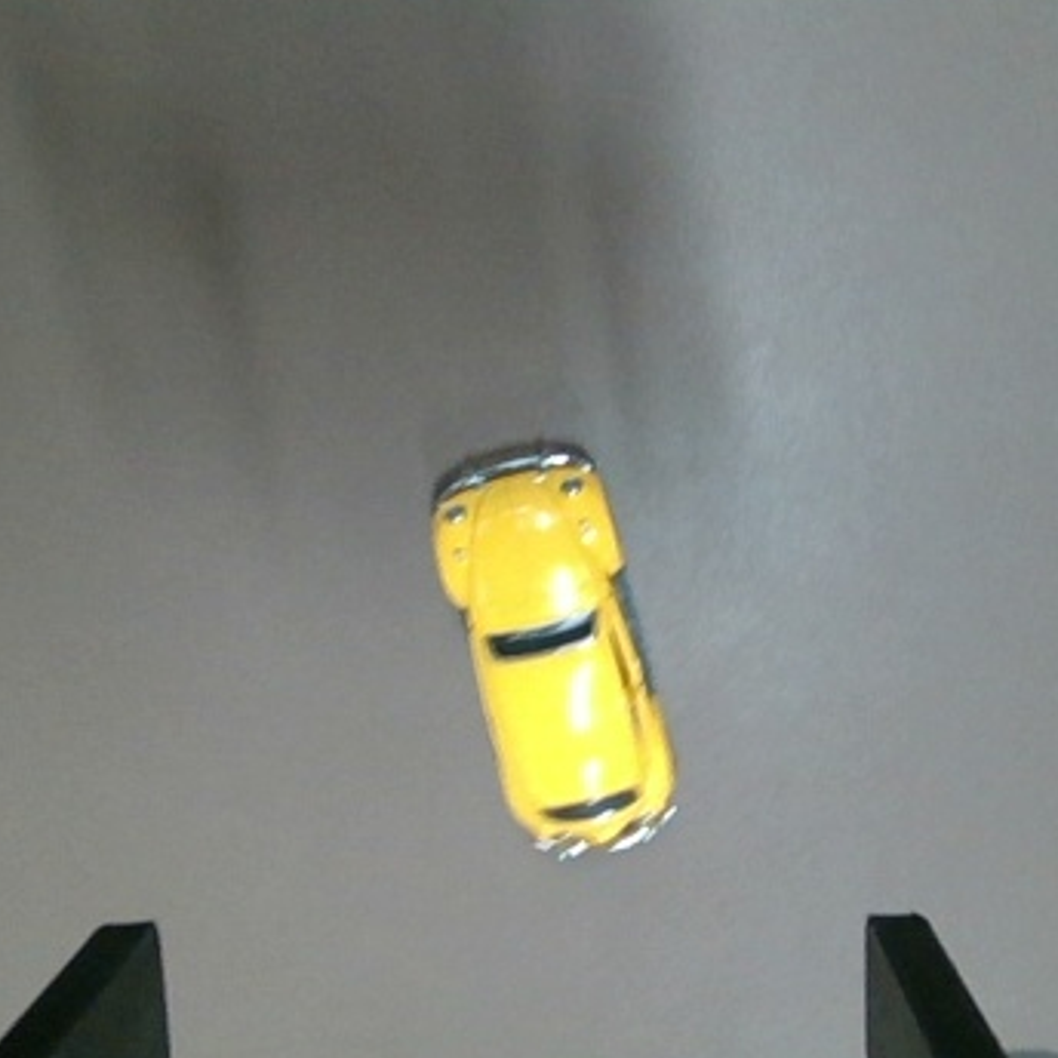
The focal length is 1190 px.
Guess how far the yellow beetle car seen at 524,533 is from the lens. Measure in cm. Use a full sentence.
The yellow beetle car seen at 524,533 has a depth from the camera of 28.4 cm.

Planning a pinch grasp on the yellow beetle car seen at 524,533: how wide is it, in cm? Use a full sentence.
From the image, the width of the yellow beetle car seen at 524,533 is estimated at 4.1 cm.

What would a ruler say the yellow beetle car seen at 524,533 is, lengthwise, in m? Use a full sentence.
A ruler laid along the yellow beetle car seen at 524,533 would read about 0.107 m.

